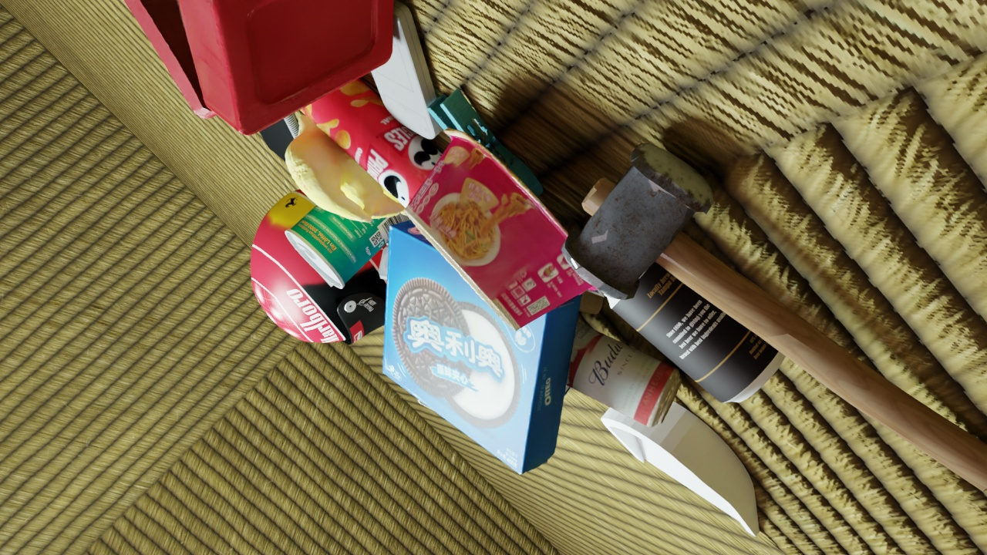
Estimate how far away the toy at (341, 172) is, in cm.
80.2
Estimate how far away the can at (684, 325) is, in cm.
54.2
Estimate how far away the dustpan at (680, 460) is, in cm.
88.7
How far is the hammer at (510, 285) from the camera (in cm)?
82.5
